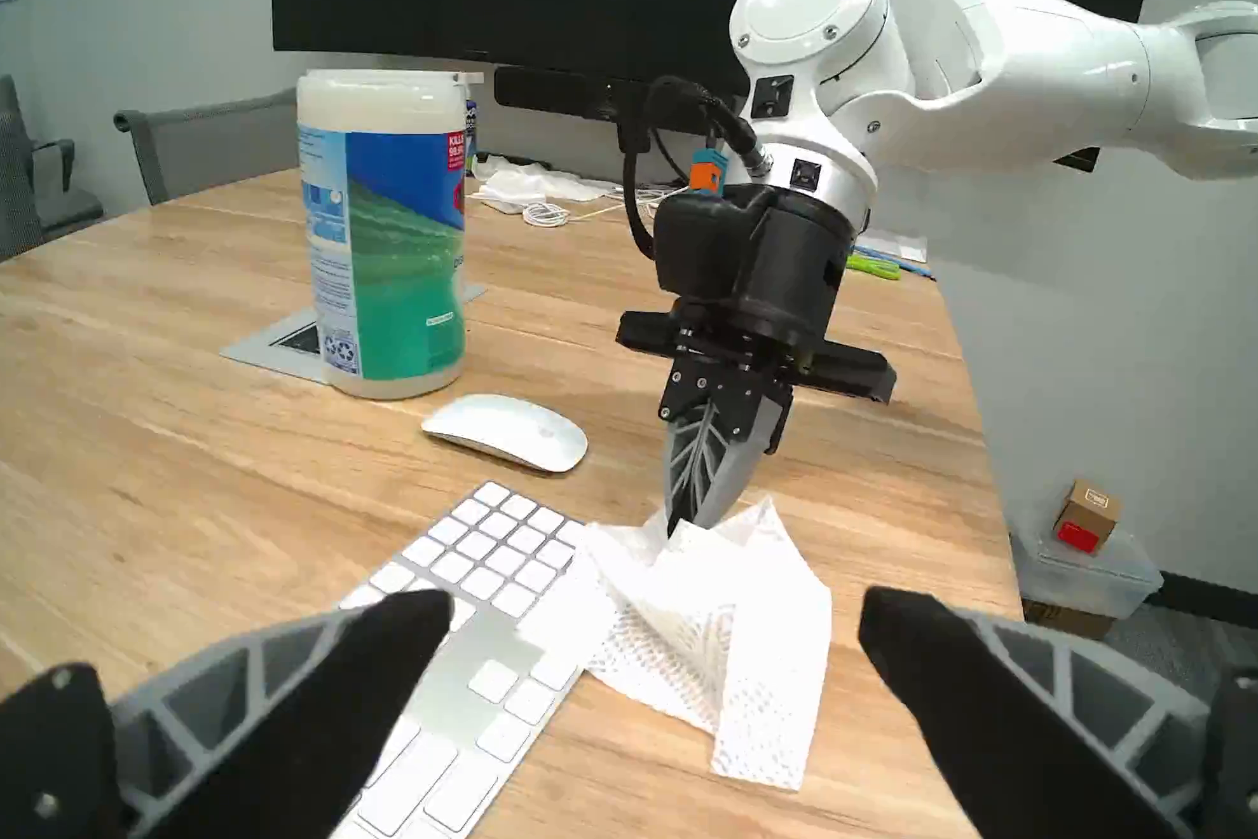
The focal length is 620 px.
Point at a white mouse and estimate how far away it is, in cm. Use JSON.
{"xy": [505, 427], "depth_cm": 40.4}
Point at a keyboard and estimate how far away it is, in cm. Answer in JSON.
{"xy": [489, 690], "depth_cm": 25.3}
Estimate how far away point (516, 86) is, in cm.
111.4
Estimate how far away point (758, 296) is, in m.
0.271
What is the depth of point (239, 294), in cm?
56.9
